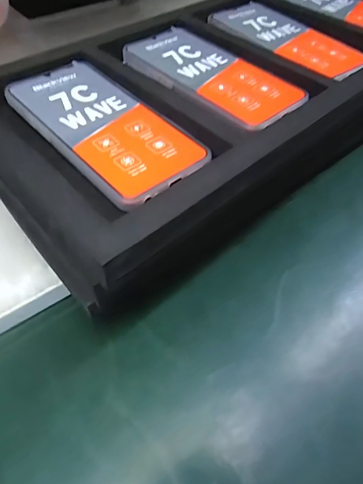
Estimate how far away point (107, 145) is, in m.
0.257
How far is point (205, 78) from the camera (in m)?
0.306
